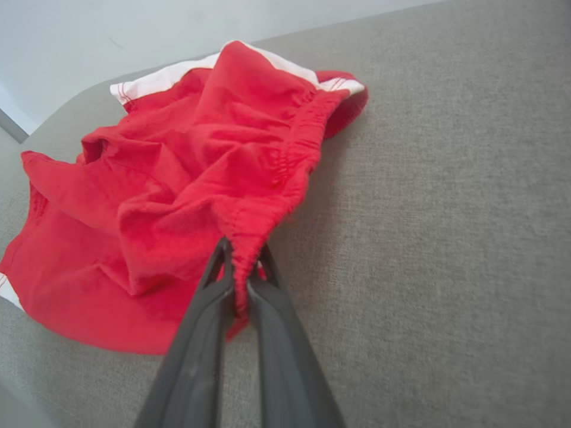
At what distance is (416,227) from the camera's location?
15.7 cm

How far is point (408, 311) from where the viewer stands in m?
0.138

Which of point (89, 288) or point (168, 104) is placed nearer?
point (89, 288)

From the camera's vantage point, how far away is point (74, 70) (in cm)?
68.9

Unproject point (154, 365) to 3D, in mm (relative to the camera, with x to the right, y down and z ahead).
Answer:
(-74, 86, 157)

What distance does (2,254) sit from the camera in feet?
0.861

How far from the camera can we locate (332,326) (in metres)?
0.143

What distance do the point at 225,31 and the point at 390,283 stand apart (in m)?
0.565

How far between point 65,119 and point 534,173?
56.2 cm

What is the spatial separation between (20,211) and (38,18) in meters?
0.616

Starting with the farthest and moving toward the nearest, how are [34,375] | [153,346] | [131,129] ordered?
[131,129] → [34,375] → [153,346]

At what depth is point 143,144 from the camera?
211mm

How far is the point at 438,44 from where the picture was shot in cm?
24.2

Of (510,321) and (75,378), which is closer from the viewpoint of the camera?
(510,321)

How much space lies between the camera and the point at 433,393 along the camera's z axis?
0.394 feet

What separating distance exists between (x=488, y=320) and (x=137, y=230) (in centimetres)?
17.3

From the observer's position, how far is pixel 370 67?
0.246 meters

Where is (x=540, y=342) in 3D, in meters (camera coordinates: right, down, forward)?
(0.098, 0.050, 0.120)

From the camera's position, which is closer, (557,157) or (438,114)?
(557,157)

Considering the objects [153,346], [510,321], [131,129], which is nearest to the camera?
[510,321]

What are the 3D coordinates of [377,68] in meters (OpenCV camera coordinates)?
(0.074, -0.117, 0.241)

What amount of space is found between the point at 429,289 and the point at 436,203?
0.047m

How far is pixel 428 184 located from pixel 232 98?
12.8 centimetres
